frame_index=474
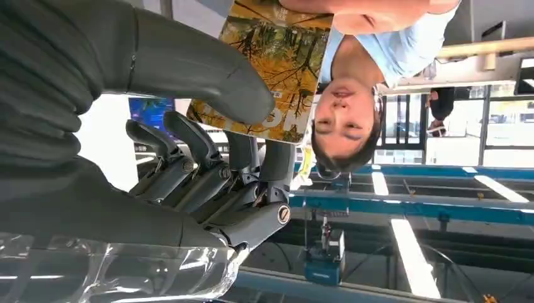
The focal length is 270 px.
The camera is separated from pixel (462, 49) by 2.03 meters.
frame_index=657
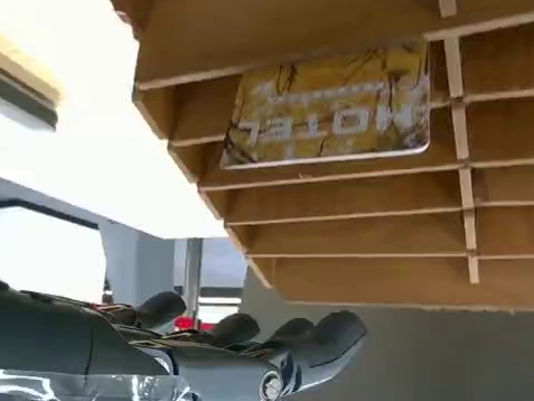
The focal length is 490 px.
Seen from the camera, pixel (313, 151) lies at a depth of 0.12 meters.
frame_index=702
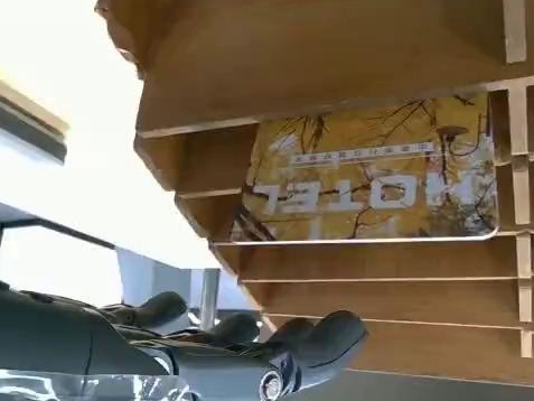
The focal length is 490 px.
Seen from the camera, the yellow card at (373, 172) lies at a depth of 0.10 meters.
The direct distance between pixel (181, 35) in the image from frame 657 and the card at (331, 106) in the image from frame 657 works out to 0.06 meters.
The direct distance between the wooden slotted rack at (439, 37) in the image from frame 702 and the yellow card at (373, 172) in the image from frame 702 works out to 0.03 meters.
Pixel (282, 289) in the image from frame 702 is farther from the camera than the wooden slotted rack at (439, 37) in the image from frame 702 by 0.10 meters.
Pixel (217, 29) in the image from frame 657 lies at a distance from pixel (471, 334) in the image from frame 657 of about 0.27 meters.
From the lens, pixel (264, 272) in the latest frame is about 0.19 meters away.
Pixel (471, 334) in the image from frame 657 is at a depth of 0.33 meters.
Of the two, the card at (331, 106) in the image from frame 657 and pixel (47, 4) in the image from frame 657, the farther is pixel (47, 4) in the image from frame 657.
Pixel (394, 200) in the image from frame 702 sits 0.10 meters from the camera.
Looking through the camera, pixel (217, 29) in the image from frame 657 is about 0.15 meters away.
